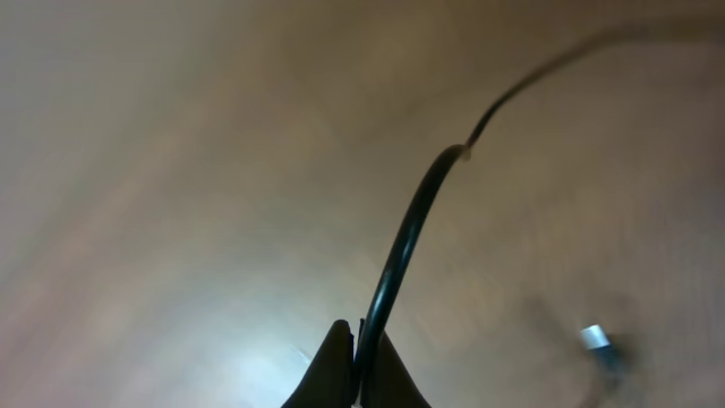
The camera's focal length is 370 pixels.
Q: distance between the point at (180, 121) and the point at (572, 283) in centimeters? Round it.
39 cm.
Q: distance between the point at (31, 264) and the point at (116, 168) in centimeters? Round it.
20 cm.
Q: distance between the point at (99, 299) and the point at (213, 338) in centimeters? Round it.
18 cm.
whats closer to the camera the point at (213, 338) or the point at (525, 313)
The point at (525, 313).
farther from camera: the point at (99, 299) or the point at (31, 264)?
The point at (31, 264).
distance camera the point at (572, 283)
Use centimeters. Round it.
22 cm.
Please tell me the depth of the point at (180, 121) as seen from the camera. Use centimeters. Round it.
39 cm.
